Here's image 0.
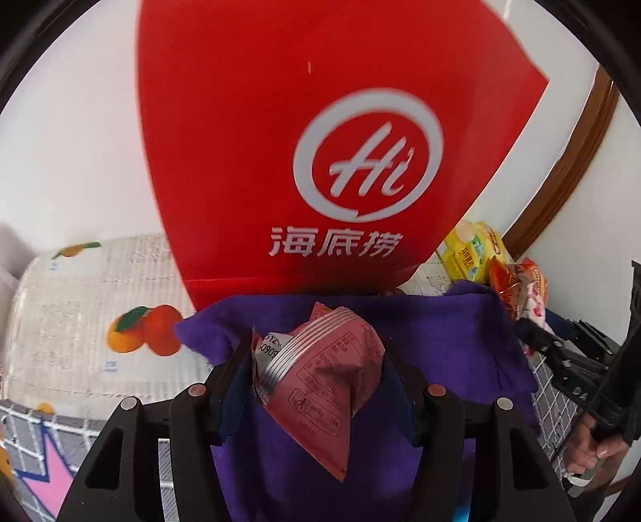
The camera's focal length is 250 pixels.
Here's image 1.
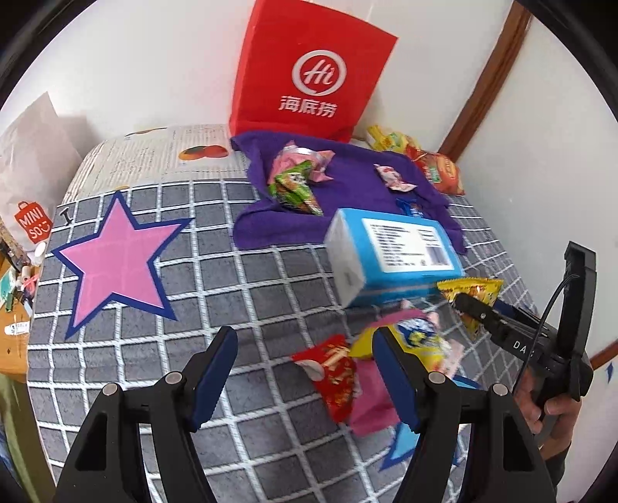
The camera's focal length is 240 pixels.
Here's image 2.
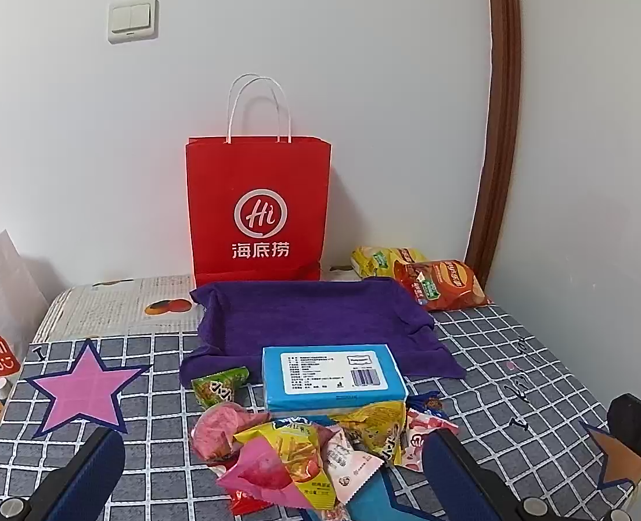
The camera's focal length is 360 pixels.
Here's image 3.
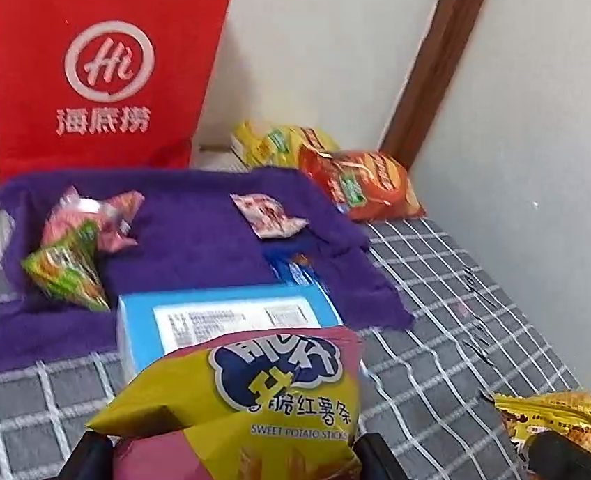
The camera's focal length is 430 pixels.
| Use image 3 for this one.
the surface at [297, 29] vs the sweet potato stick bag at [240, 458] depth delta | 20 inches |
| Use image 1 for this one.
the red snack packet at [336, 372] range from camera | 7 inches |
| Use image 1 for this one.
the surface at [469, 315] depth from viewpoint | 7 inches |
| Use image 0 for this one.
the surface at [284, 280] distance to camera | 8 inches |
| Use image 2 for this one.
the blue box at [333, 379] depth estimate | 15 inches |
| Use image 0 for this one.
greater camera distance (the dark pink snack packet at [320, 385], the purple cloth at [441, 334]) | the purple cloth |
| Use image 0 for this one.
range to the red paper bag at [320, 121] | 3 inches |
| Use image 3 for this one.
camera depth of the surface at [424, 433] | 13 inches |
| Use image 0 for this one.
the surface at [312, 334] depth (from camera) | 4 inches |
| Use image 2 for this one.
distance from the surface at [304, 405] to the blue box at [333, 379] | 2 inches |
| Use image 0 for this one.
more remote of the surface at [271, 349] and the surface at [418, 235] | the surface at [418, 235] |
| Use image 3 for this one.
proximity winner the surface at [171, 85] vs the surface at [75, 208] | the surface at [75, 208] |
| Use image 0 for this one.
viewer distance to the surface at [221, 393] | 3 inches |
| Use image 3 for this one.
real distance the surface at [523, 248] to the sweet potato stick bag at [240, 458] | 29 inches |
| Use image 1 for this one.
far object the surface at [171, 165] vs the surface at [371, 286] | the surface at [171, 165] |
